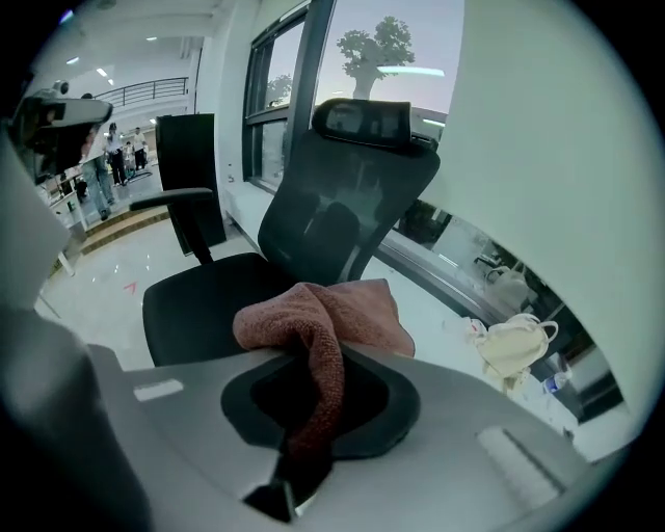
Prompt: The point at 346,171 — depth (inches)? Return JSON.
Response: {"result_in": 18.0}

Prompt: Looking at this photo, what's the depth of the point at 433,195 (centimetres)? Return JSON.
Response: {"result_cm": 42.6}

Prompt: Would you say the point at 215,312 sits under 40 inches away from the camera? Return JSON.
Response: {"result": true}

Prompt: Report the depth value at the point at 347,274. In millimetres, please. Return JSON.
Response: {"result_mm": 454}

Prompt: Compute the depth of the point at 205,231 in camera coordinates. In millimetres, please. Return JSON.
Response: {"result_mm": 1110}

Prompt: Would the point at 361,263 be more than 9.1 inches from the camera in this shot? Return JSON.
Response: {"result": true}

